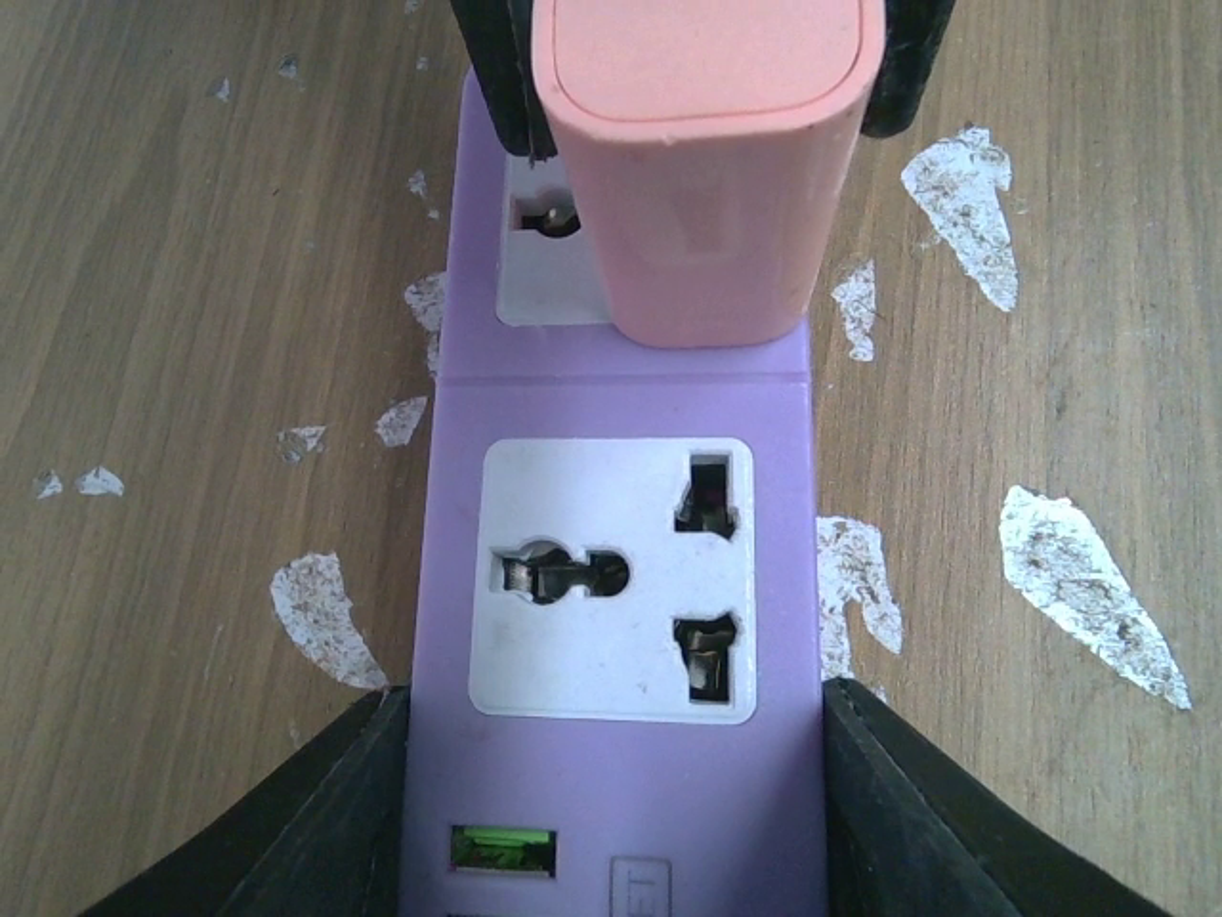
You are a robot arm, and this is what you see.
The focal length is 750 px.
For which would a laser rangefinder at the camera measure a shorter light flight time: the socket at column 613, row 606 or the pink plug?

the pink plug

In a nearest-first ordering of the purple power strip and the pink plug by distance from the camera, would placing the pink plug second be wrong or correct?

wrong

